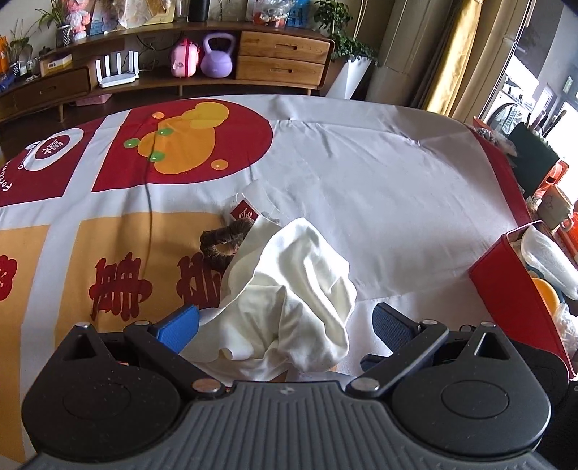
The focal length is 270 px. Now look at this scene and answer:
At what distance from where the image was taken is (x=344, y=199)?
0.270 meters

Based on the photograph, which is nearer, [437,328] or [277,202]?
[437,328]

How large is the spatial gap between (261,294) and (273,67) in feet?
4.653

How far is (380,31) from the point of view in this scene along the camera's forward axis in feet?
4.016

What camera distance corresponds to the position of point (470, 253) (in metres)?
0.259

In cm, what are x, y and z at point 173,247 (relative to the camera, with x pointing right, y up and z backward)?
(-8.7, -0.6, -19.6)

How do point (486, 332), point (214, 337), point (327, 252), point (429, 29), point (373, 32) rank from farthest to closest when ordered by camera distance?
1. point (373, 32)
2. point (429, 29)
3. point (327, 252)
4. point (214, 337)
5. point (486, 332)

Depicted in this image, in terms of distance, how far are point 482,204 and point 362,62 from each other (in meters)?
1.361

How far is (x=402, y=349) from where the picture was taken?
0.068 meters

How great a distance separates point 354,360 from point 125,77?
1608 millimetres

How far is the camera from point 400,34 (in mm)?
1127

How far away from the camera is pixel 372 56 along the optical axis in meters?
1.274

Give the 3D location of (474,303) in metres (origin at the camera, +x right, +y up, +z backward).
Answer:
(0.187, -0.062, -0.215)

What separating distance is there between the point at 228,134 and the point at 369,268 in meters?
0.225

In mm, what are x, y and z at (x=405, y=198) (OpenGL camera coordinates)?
(140, 49, -294)

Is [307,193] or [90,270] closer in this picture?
[90,270]

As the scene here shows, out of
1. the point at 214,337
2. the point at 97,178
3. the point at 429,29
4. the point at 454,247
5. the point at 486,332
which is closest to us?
the point at 486,332

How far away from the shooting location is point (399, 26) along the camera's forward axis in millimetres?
1097

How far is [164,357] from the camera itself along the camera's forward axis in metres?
0.067

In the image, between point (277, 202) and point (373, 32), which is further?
point (373, 32)

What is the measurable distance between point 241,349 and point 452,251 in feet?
0.796

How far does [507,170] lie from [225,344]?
51.0 cm

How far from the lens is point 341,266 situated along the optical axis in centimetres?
16.7
